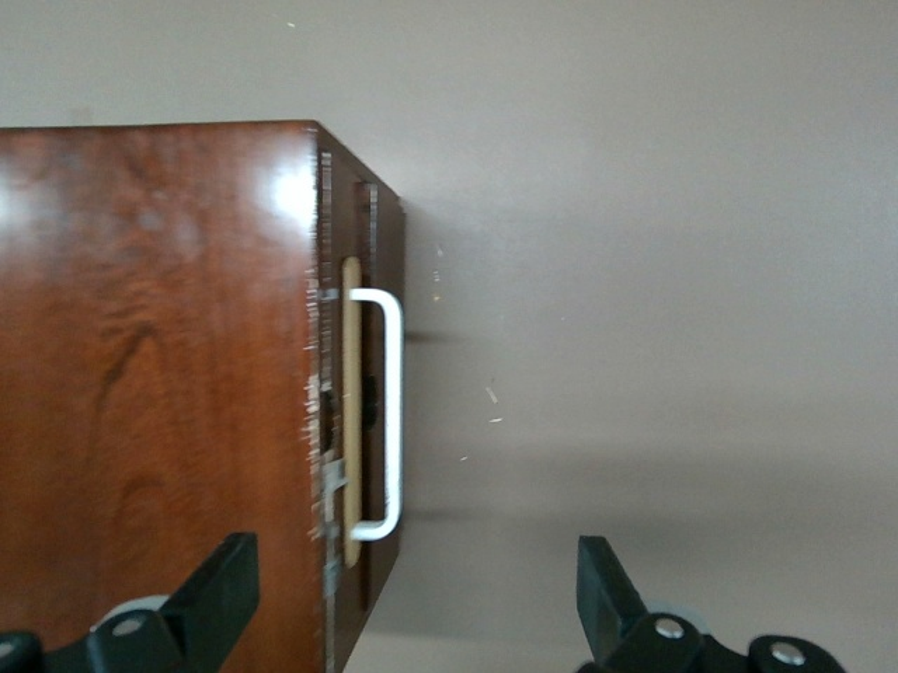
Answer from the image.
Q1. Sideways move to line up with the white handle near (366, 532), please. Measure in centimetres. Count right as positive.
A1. -4.7

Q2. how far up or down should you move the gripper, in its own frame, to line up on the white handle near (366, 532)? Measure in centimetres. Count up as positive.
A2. -7.9

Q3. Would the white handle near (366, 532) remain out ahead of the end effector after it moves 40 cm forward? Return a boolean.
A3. false

